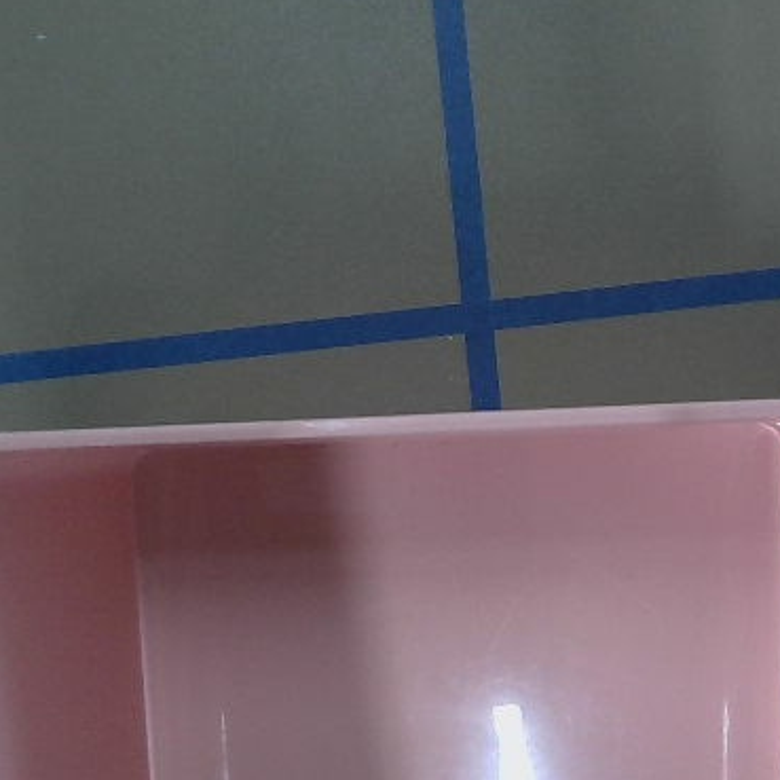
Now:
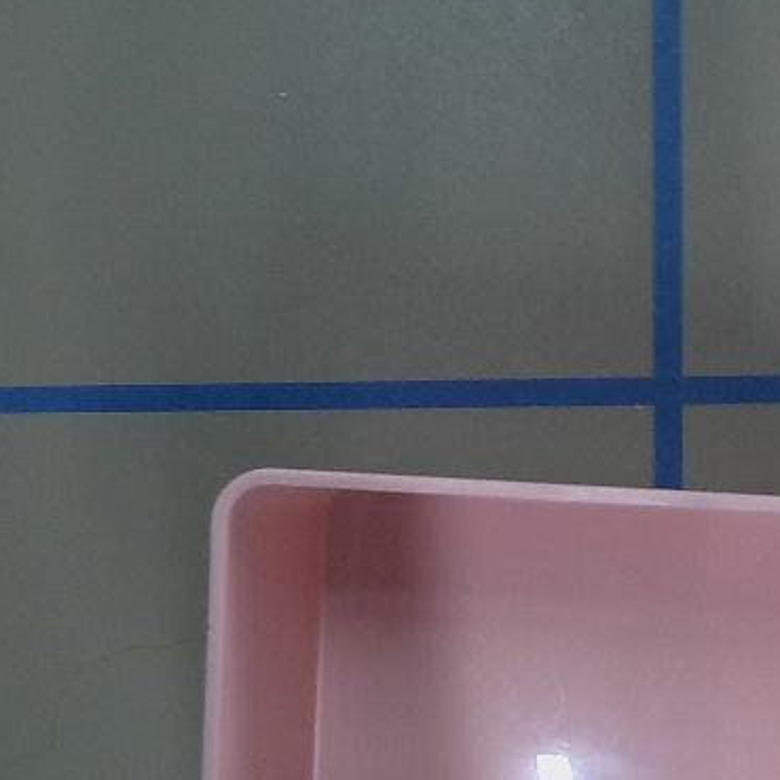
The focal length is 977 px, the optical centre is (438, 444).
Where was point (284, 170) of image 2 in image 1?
[51, 118]
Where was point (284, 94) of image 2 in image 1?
[42, 35]
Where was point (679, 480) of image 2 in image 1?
[498, 410]
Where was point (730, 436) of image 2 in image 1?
[546, 358]
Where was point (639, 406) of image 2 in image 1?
[449, 336]
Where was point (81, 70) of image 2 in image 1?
out of view
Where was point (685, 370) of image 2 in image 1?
[494, 294]
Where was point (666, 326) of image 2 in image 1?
[469, 249]
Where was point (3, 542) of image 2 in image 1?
out of view
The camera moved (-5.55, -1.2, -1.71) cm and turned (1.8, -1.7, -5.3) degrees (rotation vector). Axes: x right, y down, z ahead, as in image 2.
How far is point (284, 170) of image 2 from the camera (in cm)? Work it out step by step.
Match in image 1: (51, 118)
Lens distortion: small
Corrected for the turn = (51, 118) rotated by (-1.8, 1.7, 5.3) degrees = (117, 123)
Disparity in x = 117 - 284 = -167 px
Pixels from centre = 117 - 438 = -321 px
Depth = (focal length * move right - pixels from centre * move ahead) / disparity = (977 * (-5.55) - (-321) * (-1.71)) / (-167) = (-5422.35 - 548.91) / (-167) = -5971.26 / (-167) = 35.8 cm
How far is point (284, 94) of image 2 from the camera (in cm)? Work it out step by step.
Match in image 1: (42, 35)
Lens distortion: small
Corrected for the turn = (42, 35) rotated by (-1.8, 1.7, 5.3) degrees = (117, 42)
Disparity in x = 117 - 284 = -167 px
Pixels from centre = 117 - 438 = -321 px
Depth = (focal length * move right - pixels from centre * move ahead) / disparity = (977 * (-5.55) - (-321) * (-1.71)) / (-167) = (-5422.35 - 548.91) / (-167) = -5971.26 / (-167) = 35.8 cm
